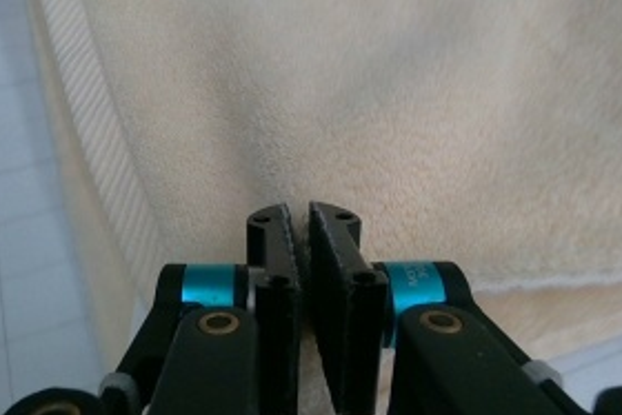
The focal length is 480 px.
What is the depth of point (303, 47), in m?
0.177
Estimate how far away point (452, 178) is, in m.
0.154
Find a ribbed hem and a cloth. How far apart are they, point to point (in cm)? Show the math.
Ribbed hem: at (101, 143), depth ≈ 16.1 cm
Cloth: at (469, 96), depth ≈ 17.1 cm
Gap in the image plane ≈ 12.9 cm
Depth gap = 17.1 - 16.1 = 1.0 cm
Straight-line distance = √(gap in the image plane² + depth gap²) = √(12.9² + 1.0²) = 12.9 cm
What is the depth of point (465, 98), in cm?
17.0
